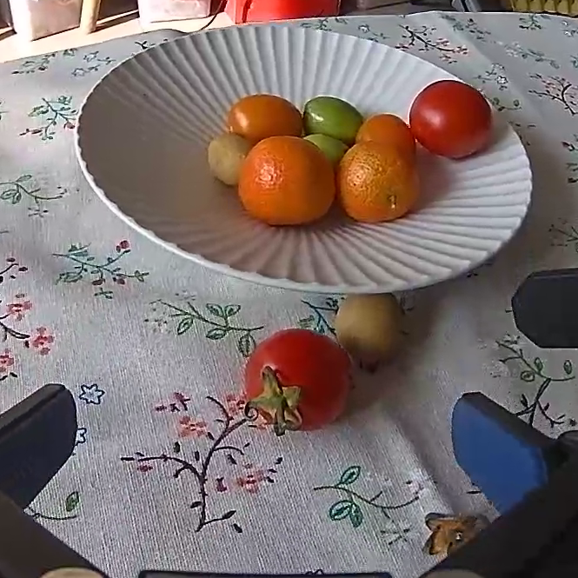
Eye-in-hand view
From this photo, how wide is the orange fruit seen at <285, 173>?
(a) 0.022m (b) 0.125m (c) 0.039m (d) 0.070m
(c) 0.039m
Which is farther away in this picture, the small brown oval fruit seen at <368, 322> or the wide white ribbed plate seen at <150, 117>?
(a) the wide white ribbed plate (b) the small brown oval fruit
(a) the wide white ribbed plate
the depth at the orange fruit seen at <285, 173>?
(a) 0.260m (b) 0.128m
(a) 0.260m
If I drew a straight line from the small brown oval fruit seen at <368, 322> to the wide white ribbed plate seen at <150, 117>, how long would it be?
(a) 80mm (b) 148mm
(b) 148mm
